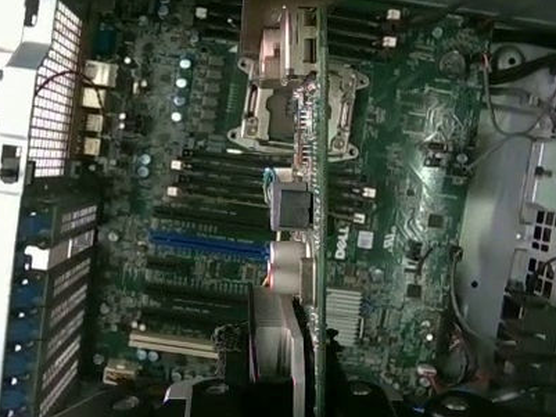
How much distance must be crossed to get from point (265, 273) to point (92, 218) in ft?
0.46

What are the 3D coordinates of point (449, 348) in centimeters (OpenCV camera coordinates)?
(13.8, 11.3, 45.1)

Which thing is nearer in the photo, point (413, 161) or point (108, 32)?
point (108, 32)

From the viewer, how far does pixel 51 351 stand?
35.1 centimetres

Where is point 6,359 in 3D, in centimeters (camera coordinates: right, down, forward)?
(-15.0, 8.4, 29.4)

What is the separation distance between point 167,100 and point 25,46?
14.9 cm

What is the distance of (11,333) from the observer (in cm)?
30.3

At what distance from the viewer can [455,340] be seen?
1.477ft

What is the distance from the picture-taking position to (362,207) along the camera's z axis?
433mm

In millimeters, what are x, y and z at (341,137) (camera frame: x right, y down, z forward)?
(49, -55, 429)

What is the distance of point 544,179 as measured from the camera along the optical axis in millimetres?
363

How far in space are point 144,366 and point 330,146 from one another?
229mm

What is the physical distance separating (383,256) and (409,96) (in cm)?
12.9

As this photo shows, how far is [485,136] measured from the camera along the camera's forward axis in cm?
44.3

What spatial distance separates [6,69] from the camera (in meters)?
0.27

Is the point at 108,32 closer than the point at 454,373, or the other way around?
the point at 108,32

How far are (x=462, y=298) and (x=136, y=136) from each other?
29.5 centimetres

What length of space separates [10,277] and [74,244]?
3.60 inches

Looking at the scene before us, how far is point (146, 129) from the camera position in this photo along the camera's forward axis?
1.379ft

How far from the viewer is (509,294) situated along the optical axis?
405 mm
